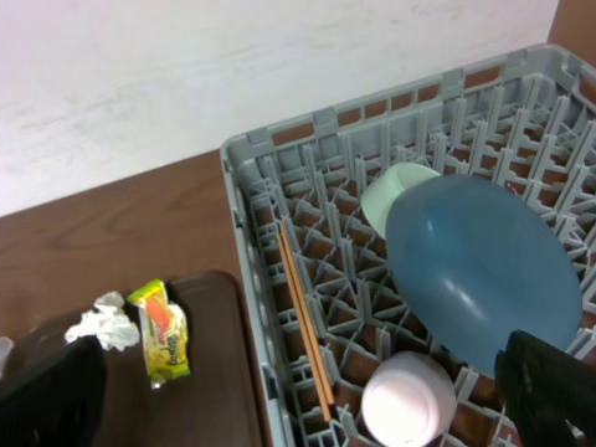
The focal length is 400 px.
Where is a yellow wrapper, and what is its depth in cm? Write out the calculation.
Location: (163, 317)
Edges: (150, 282), (175, 378)
Apparent span = √((175 - 150)² + (378 - 282)²) = 99 px
Physical span ≈ 12.2 cm
Depth = focal length · physical span / apparent span = 400 · 12.2 / 99 = 49.3 cm
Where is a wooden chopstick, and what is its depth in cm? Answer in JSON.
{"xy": [294, 287], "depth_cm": 46.8}
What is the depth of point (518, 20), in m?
0.648
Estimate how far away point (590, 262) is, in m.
0.430
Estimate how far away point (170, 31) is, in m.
0.542
